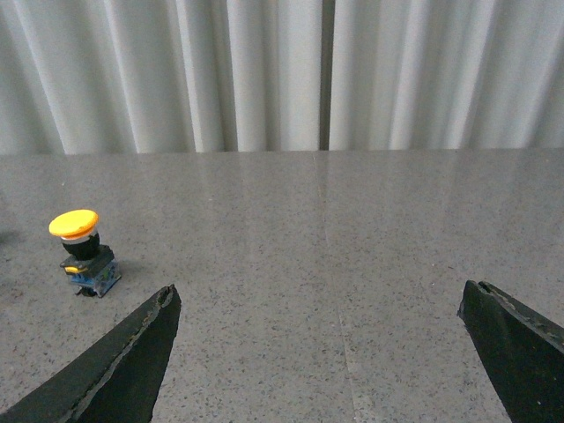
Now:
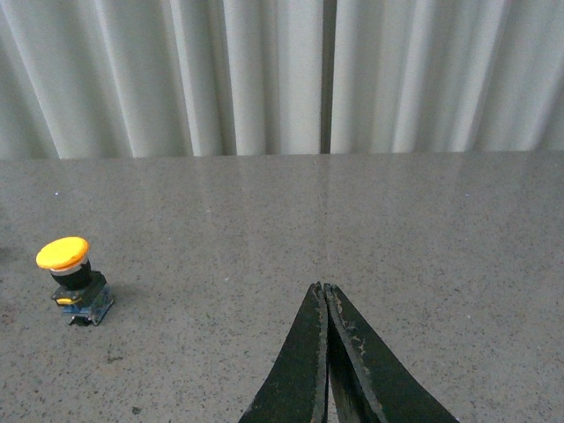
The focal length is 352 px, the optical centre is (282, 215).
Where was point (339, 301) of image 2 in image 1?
on the gripper
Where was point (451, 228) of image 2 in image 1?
[446, 215]
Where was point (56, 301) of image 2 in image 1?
[65, 269]
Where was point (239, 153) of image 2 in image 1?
[240, 149]
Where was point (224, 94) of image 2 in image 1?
[226, 92]
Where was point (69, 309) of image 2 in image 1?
[76, 279]
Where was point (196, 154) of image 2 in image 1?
[198, 150]
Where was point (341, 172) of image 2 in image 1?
[339, 166]
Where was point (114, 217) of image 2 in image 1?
[118, 204]
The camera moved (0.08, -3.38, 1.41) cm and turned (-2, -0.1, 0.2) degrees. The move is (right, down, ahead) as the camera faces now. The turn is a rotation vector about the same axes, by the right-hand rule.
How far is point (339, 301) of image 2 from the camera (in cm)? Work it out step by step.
Same point in image 1: it moves with the camera, so can't triangulate
Depth ~ 8.7 cm
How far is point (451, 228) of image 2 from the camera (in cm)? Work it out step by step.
Same point in image 1: (446, 215)
Lens distortion: small
Without the rotation = (446, 215) rotated by (2, 0.1, -0.2) degrees = (447, 202)
Disparity in y = 202 - 228 = -26 px
Pixels from centre = 202 - 215 = -13 px
Depth = (focal length * move down - pixels from centre * move ahead) / disparity = (352 * (-3.38) - (-13) * 1.41) / (-26) = (-1189.76 - (-18.33)) / (-26) = -1171.43 / (-26) = 45.1 cm
